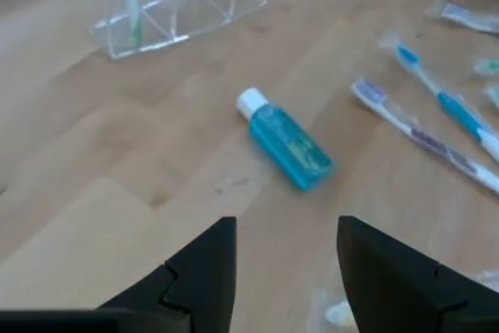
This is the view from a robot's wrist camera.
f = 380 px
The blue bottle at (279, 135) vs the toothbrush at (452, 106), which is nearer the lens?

blue bottle

